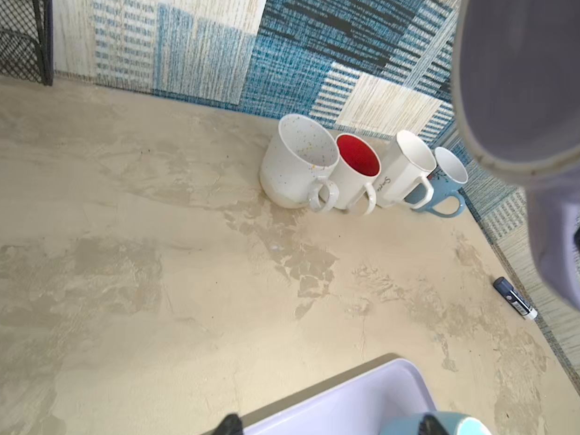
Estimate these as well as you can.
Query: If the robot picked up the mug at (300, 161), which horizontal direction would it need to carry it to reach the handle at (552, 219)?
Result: Right
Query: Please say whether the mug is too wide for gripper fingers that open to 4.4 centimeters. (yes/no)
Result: Yes
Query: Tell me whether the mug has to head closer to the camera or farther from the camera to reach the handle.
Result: Closer
